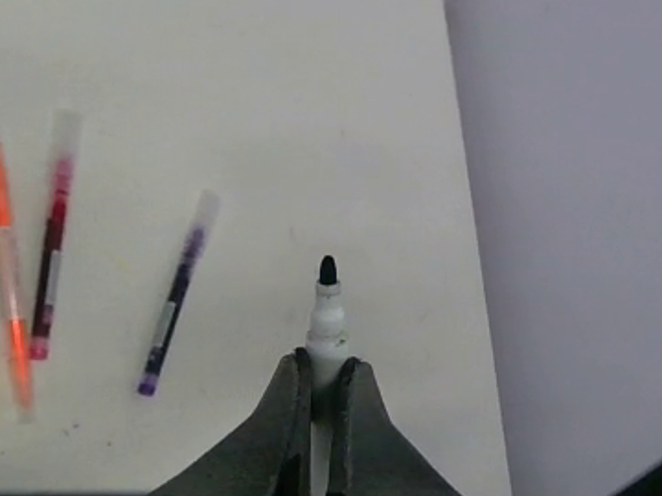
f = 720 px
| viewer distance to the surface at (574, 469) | 736 mm |
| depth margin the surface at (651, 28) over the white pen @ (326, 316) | 563 mm |
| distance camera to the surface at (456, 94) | 796 mm |
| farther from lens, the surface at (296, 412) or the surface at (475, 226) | the surface at (475, 226) |
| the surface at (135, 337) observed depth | 429 mm |
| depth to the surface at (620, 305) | 714 mm |
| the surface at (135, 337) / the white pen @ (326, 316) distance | 311 mm |
